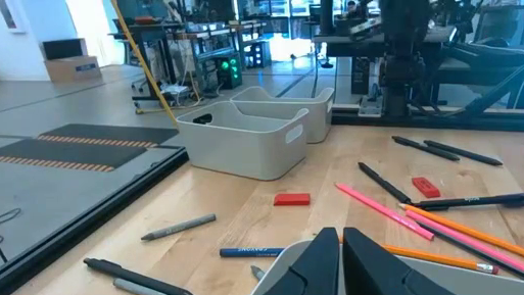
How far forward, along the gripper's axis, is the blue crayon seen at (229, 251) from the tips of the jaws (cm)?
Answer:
21.2 cm
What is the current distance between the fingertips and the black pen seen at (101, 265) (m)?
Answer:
0.322 m
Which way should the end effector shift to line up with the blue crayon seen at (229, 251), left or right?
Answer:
Left
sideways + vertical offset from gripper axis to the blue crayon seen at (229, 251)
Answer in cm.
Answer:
9.7 cm left, then 13.0 cm down
